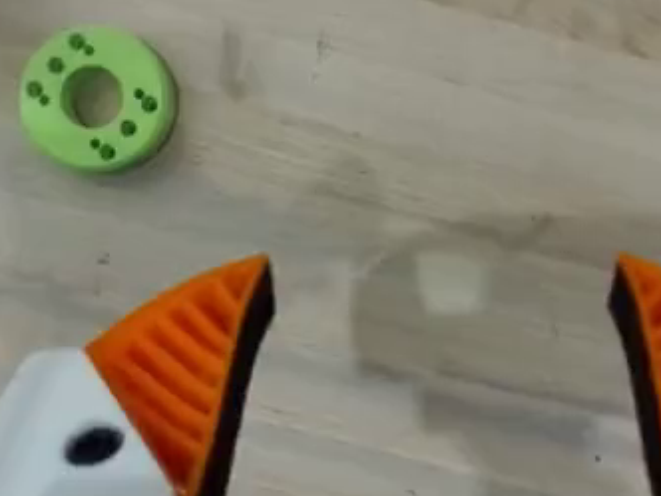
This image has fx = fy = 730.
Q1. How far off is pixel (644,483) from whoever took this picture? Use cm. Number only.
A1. 44.7

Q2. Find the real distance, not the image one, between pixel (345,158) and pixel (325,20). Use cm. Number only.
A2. 8.9

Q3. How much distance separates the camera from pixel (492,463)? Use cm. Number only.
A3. 45.8

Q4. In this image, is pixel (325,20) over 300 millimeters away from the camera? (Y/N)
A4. Y.

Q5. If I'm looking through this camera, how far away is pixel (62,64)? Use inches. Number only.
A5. 18.5

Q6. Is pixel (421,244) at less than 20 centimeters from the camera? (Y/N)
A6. N.

